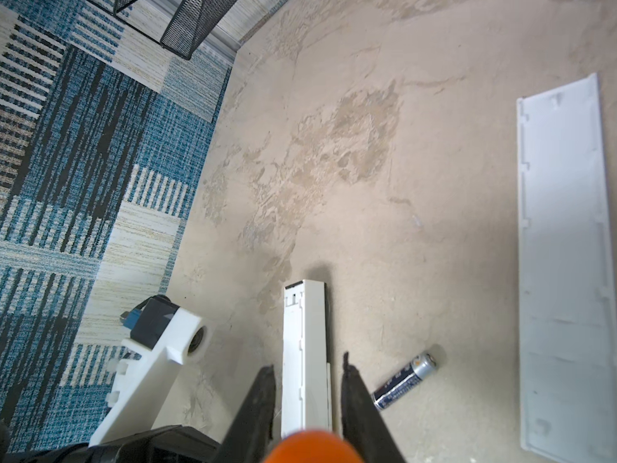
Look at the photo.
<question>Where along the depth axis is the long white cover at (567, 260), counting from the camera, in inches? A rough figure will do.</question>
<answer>about 5 inches</answer>
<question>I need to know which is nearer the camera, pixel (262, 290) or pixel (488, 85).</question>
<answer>pixel (488, 85)</answer>
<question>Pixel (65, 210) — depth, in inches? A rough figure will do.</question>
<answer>about 19 inches</answer>
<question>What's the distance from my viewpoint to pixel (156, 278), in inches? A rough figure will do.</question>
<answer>about 23 inches</answer>
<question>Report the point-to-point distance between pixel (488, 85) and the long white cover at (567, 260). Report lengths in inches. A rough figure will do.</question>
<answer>about 4 inches</answer>
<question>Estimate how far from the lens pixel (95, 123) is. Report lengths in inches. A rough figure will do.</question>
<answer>about 19 inches</answer>
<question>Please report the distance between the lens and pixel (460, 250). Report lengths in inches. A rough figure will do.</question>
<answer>about 6 inches</answer>
